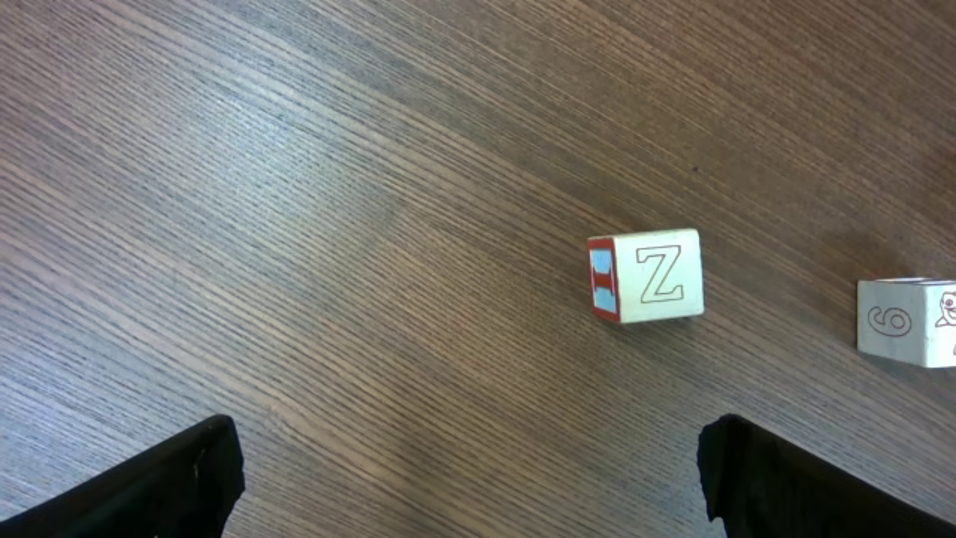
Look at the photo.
the pale cube at (646, 263) width across:
3.7 cm
the pale cube at (646, 263) z distance from camera:
16.3 cm
